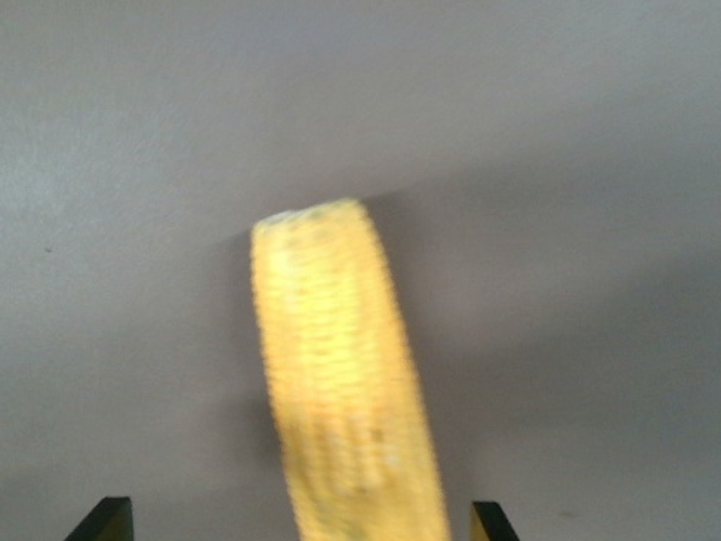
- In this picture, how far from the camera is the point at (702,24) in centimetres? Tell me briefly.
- 20.5 centimeters from the camera.
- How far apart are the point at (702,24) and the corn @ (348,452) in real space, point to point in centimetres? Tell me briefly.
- Somewhere around 18.8 centimeters.
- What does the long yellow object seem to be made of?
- Corn kernels on a cob, or an imitation of them
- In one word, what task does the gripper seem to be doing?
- Grasping
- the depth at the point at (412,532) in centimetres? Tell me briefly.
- Close to 18.0 centimeters.
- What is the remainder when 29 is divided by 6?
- The remainder is 5, because 6 times 4 is 24.
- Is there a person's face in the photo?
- No, there isn't.
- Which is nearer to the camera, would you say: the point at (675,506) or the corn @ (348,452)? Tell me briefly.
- The nearer one is the corn @ (348,452).
